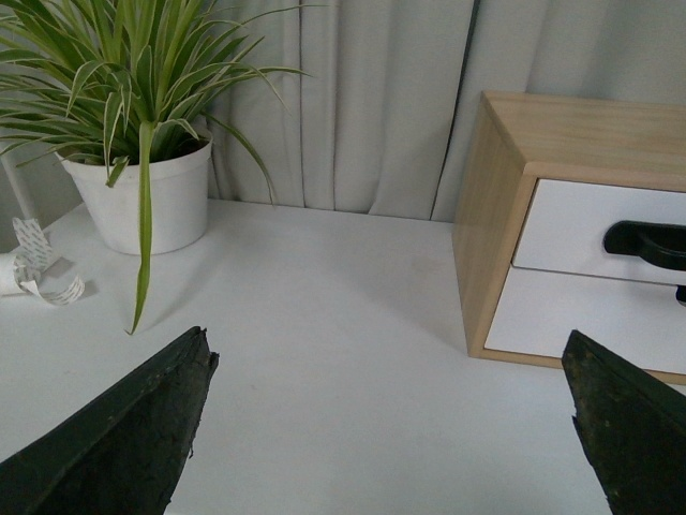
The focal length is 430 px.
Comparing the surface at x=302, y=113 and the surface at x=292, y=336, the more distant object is the surface at x=302, y=113.
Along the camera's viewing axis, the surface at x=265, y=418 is 0.367 meters out.
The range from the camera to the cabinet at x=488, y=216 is 0.421 meters.
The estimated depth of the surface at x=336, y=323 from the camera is 0.475 meters.
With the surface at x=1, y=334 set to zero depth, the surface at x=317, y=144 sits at 0.190 meters.
